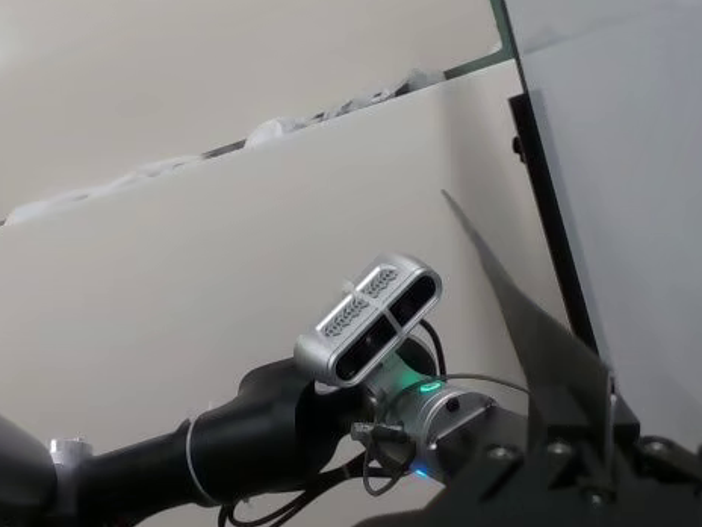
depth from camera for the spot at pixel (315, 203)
42.1 inches
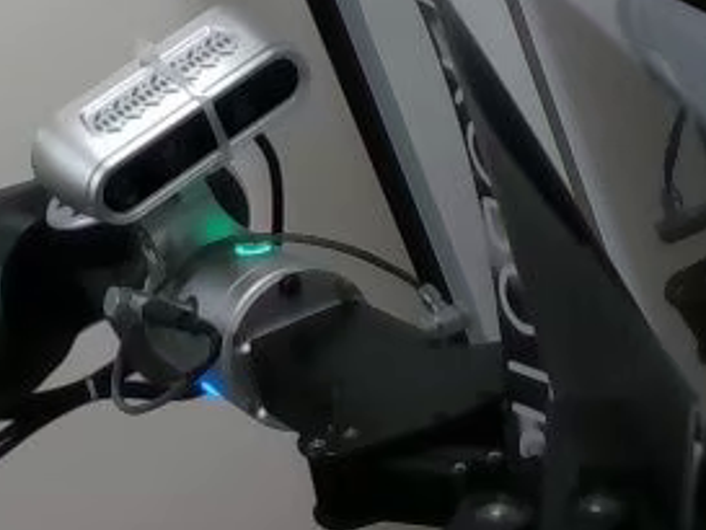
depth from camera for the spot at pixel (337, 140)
41.4 inches
